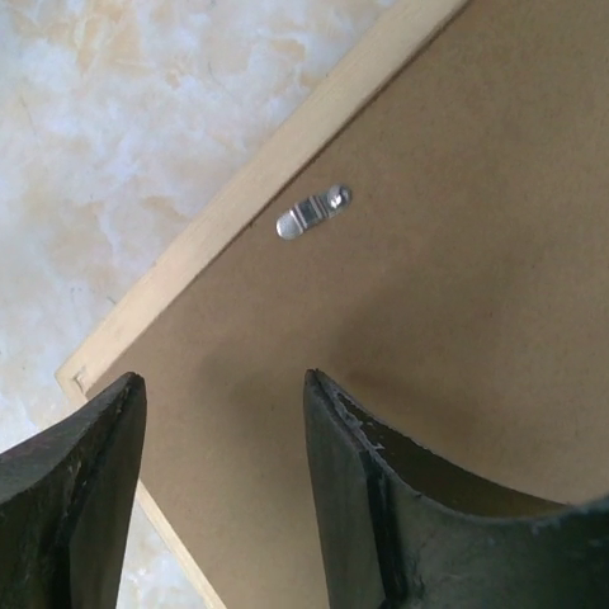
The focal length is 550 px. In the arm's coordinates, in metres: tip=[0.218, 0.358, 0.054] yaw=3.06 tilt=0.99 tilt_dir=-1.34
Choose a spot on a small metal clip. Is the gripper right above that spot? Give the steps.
Small metal clip: pixel (326, 203)
Where the gripper would land: (253, 378)
Error right in the image ≈ 0.024 m
Error up in the image ≈ 0.051 m
Image right, in the arm's axes = (cos(yaw), sin(yaw)) = (cos(3.06), sin(3.06)) = (-0.997, 0.082)
Image up, in the arm's axes = (-sin(yaw), cos(yaw)) = (-0.082, -0.997)
Move = error right * image right + error up * image up = 0.024 * (-0.997, 0.082) + 0.051 * (-0.082, -0.997) = (-0.028, -0.049) m
Goal = tip + move = (0.218, 0.358) + (-0.028, -0.049) = (0.190, 0.309) m
Distance to move = sqrt((-0.028)^2 + (-0.049)^2) = 0.056 m
Lined up (within 0.02 m)? 0.056 >= 0.02, so no
